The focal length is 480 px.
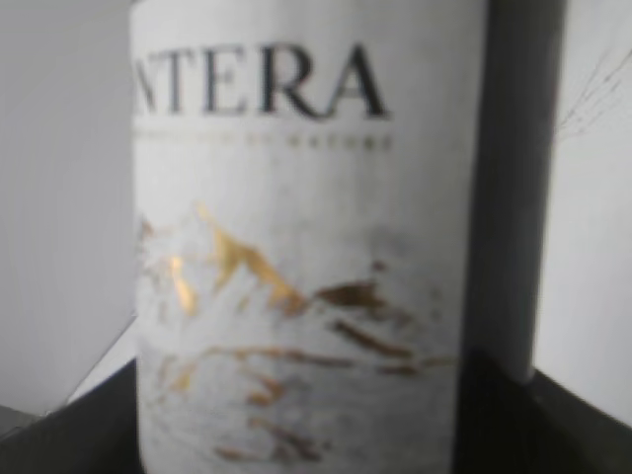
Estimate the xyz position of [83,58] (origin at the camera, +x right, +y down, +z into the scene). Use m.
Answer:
(-0.207, -0.145, 0.430)

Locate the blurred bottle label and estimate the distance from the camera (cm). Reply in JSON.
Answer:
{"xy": [307, 248], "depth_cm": 6.2}

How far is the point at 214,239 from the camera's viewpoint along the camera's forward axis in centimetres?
6.4

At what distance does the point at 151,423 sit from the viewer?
72 mm

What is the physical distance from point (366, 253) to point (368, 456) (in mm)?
28

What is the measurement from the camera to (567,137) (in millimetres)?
258

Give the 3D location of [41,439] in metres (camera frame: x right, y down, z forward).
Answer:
(-0.039, 0.031, 0.069)

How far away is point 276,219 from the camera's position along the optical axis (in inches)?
2.43

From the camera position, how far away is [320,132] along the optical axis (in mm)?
60

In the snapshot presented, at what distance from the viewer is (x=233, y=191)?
0.205 ft

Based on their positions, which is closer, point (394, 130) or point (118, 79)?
point (394, 130)

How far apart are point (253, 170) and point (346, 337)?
0.025 m

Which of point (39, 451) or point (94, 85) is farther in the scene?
point (94, 85)

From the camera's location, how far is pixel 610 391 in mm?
171

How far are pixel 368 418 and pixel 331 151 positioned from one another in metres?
0.036

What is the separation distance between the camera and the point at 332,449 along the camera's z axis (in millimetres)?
66

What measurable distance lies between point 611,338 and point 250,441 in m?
0.167
